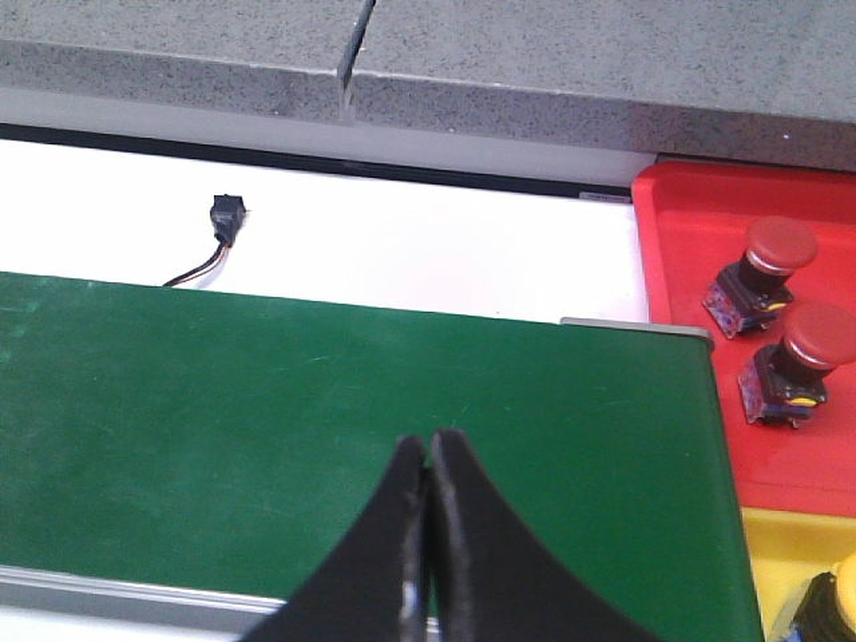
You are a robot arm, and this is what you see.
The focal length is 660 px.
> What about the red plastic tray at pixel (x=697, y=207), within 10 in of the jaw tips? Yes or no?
no
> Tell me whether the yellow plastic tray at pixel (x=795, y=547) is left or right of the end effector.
right
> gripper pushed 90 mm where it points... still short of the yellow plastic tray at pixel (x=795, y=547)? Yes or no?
yes
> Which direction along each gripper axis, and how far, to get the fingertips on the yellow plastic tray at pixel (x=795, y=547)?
right: 7.1 in, down: 6.2 in, forward: 6.7 in
